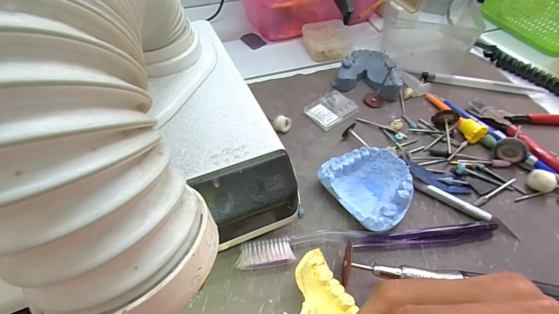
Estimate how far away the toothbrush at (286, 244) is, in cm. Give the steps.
Edges: (237, 259), (496, 221)
True size parallel to the image plane ≈ 19.0 cm
Size in the image = √((496 - 237)² + (259 - 221)²) = 262 px
Focal length ≈ 320 px
Depth = focal length · true size / size in the image = 320 · 19.0 / 262 = 23.2 cm
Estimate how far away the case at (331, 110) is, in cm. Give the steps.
Edges: (312, 121), (349, 98)
True size parallel to the image plane ≈ 4.3 cm
Size in the image = √((349 - 312)² + (121 - 98)²) = 44 px
Depth = focal length · true size / size in the image = 320 · 4.3 / 44 = 31.3 cm
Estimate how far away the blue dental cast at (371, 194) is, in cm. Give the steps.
Edges: (330, 158), (397, 224)
True size parallel to the image plane ≈ 7.3 cm
Size in the image = √((397 - 330)² + (224 - 158)²) = 94 px
Depth = focal length · true size / size in the image = 320 · 7.3 / 94 = 24.9 cm
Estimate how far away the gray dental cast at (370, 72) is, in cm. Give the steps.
Edges: (338, 70), (403, 83)
True size parallel to the image plane ≈ 7.1 cm
Size in the image = √((403 - 338)² + (83 - 70)²) = 66 px
Depth = focal length · true size / size in the image = 320 · 7.1 / 66 = 34.4 cm
